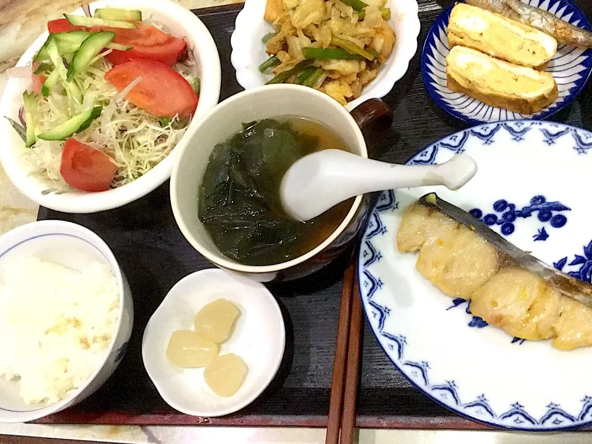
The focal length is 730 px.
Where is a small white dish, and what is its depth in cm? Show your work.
Location: (242, 342)
Endpoints: (163, 398), (264, 287)
Size in the image = sqrt((264 - 163)^2 + (398 - 287)^2) = 150 px
Actual size ≈ 9.3 cm
Distance from the camera = focal length * actual size / size in the image = 730 * 9.3 / 150 = 45.3 cm
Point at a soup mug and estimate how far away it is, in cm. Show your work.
Location: (229, 127)
Endpoints: (183, 234), (377, 99)
Size in the image = sqrt((377 - 183)^2 + (234 - 99)^2) = 236 px
Actual size ≈ 13.3 cm
Distance from the camera = focal length * actual size / size in the image = 730 * 13.3 / 236 = 41.1 cm
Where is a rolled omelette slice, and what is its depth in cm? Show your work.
Location: (499, 36)
Endpoints: (449, 20), (554, 55)
Size in the image = sqrt((554 - 449)^2 + (55 - 20)^2) = 111 px
Actual size ≈ 7.3 cm
Distance from the camera = focal length * actual size / size in the image = 730 * 7.3 / 111 = 48.0 cm
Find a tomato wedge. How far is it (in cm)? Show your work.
Location: (144, 45)
Endpoints: (90, 30), (184, 50)
Size in the image = sqrt((184 - 90)^2 + (50 - 30)^2) = 96 px
Actual size ≈ 6.7 cm
Distance from the camera = focal length * actual size / size in the image = 730 * 6.7 / 96 = 50.9 cm
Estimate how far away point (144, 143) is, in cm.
50.1
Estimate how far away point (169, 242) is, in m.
0.493
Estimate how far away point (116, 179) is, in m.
0.501
